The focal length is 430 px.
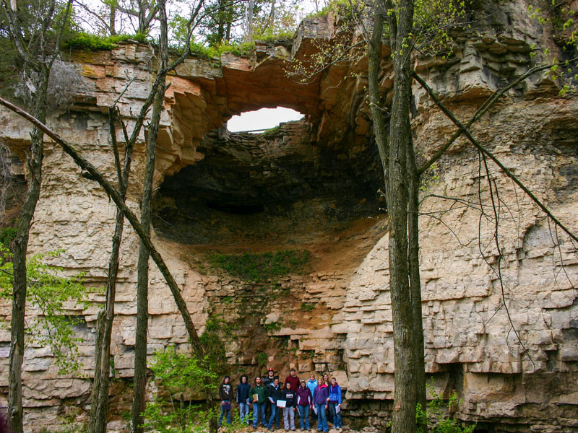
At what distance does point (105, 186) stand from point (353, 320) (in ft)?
26.3

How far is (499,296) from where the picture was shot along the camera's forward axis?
971 cm

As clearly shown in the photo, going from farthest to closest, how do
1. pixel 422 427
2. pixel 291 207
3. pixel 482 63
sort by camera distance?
pixel 291 207
pixel 482 63
pixel 422 427

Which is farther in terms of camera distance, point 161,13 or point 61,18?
point 61,18

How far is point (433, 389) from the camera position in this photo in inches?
392

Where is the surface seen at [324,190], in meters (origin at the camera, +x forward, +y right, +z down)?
(18.35, 1.51, -1.11)

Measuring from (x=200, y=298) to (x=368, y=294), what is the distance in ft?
16.8

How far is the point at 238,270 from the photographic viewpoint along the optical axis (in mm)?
15103

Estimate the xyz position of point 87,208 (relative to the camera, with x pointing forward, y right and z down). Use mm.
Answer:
(12444, -5840, -241)

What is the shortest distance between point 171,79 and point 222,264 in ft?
20.9

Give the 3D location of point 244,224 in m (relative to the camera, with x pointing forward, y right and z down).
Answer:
(18.49, -1.90, 0.32)

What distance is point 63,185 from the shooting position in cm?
1254

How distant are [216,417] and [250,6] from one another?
692 inches

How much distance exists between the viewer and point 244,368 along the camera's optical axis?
12598 millimetres

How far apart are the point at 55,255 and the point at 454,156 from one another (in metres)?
10.4

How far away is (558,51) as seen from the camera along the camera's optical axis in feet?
38.4

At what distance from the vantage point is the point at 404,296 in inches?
233

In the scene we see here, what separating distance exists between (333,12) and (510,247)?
8074mm

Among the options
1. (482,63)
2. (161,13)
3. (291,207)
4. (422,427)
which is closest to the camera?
(422,427)

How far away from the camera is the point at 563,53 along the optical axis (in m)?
11.7

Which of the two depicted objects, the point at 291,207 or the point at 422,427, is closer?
the point at 422,427

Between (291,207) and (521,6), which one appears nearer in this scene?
(521,6)

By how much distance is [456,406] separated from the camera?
32.2 ft
